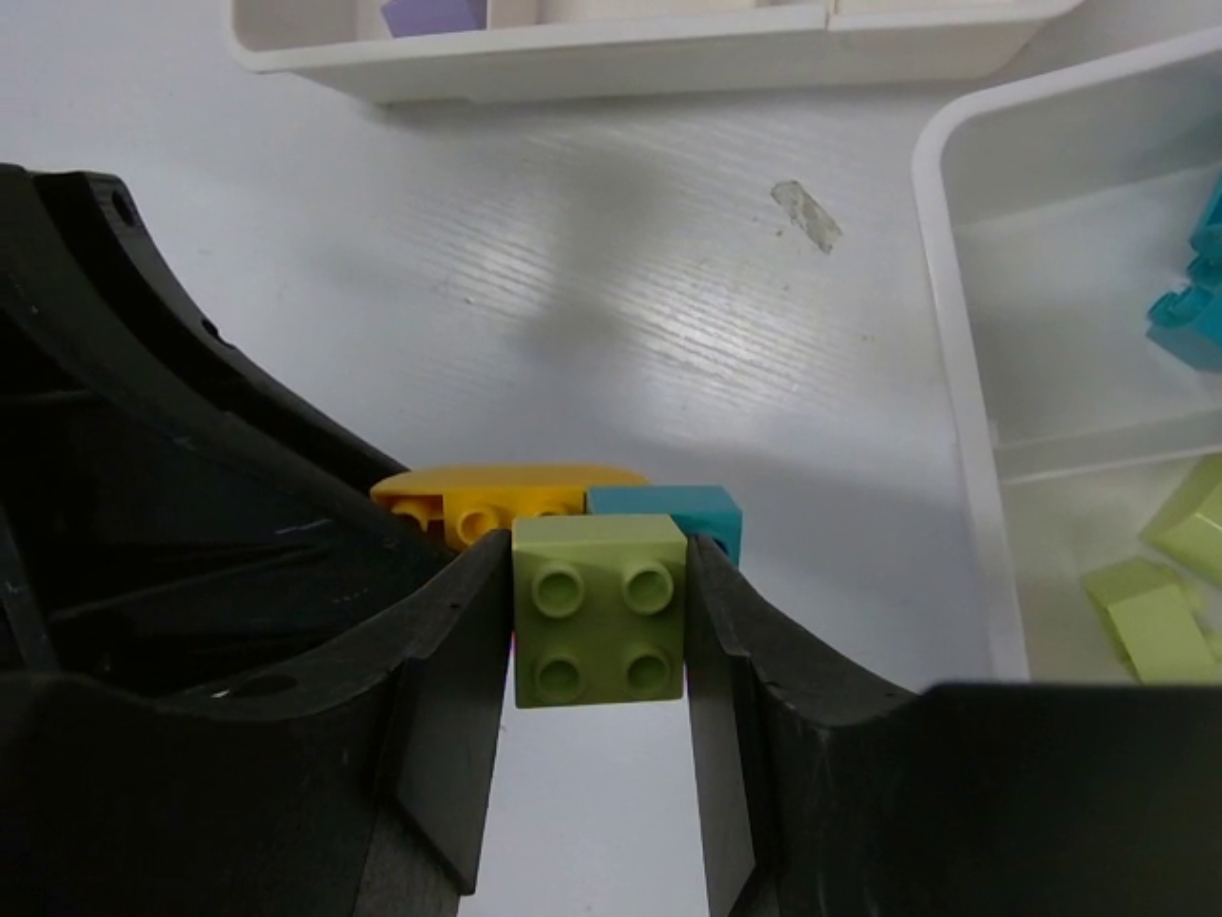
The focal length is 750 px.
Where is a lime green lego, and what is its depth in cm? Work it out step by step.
Pixel: (596, 577)
Edge pixels: (600, 516), (600, 702)
Size in the image = 702 - 516 = 186 px
Actual size: about 3.3 cm
Distance from the camera = focal length * actual size / size in the image = 750 * 3.3 / 186 = 13.3 cm
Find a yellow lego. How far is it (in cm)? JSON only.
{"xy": [464, 501], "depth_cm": 16.6}
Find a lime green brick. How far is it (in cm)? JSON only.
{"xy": [1142, 600], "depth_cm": 21.5}
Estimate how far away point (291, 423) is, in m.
0.172
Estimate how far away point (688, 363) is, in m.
0.281
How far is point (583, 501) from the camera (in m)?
0.170
